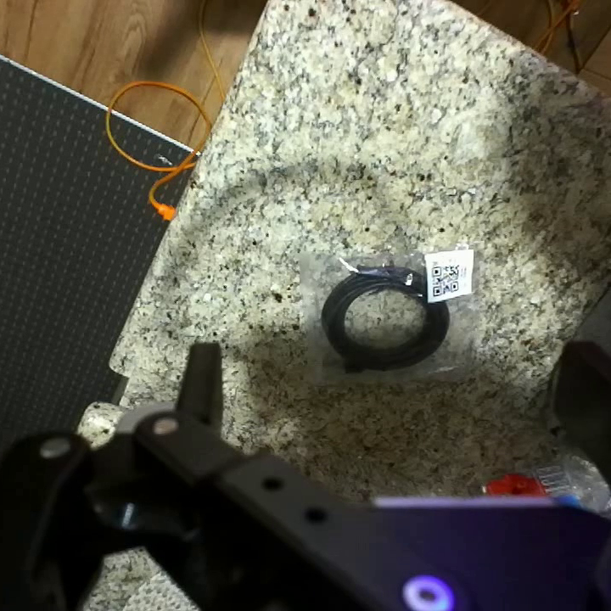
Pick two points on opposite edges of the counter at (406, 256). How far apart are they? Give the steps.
Real size ≈ 43.8 cm
Edges: (198, 164), (572, 331)
Size in the image = sqrt((572 - 198)^2 + (331 - 164)^2) = 410 px
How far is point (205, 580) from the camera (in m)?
0.101
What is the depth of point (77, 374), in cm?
179.8
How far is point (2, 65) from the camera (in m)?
1.413
